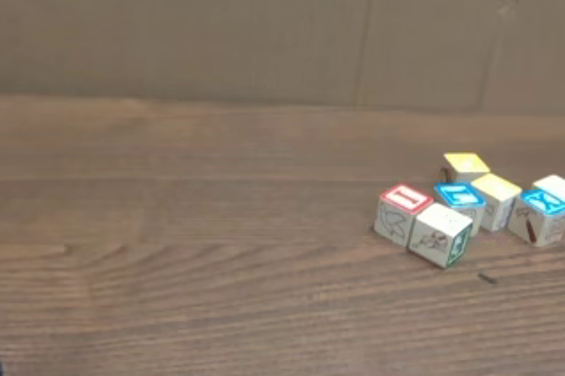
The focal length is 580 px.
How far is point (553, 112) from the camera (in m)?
0.676
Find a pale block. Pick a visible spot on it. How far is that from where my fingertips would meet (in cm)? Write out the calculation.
Where the fingertips would meet: pixel (287, 374), depth ≈ 9.5 cm
Pale block: pixel (439, 238), depth ≈ 39.4 cm
Ahead = object depth − fingertip depth = 39.4 − 9.5 = 29.9 cm
Right of the fingertips ≈ 10.1 cm
Down from the fingertips ≈ 1.3 cm
Distance = √(ahead² + right² + down²) = √(29.9² + 10.1² + 1.3²) = 31.6 cm
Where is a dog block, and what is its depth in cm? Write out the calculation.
Pixel: (537, 222)
Edge pixels: (515, 206), (563, 230)
Size in the image = √((563 − 515)² + (230 − 206)²) = 54 px
Physical size ≈ 3.8 cm
Depth = focal length × physical size / size in the image = 580 × 3.8 / 54 = 40.8 cm
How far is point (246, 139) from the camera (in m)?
0.548
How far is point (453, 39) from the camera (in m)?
0.620
